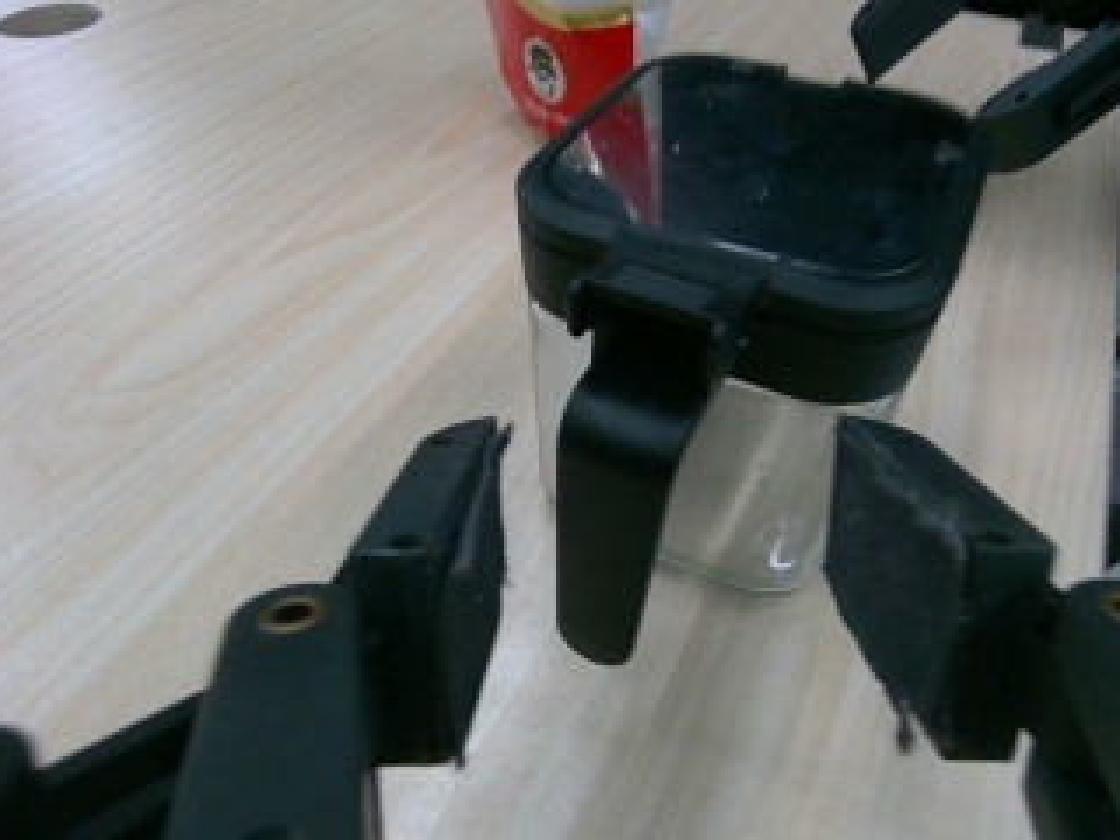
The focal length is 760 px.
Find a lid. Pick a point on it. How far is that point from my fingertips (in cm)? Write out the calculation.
Where the fingertips would meet: pixel (674, 470), depth ≈ 11.4 cm
Lid: pixel (817, 180), depth ≈ 12.7 cm
Ahead = object depth - fingertip depth = 12.7 - 11.4 = 1.3 cm
Right of the fingertips ≈ 2.5 cm
Down from the fingertips ≈ -4.8 cm
Straight-line distance = √(ahead² + right² + down²) = √(1.3² + 2.5² + (-4.8)²) = 5.6 cm
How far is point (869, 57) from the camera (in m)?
0.264
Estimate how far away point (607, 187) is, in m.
0.127
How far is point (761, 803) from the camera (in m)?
0.146
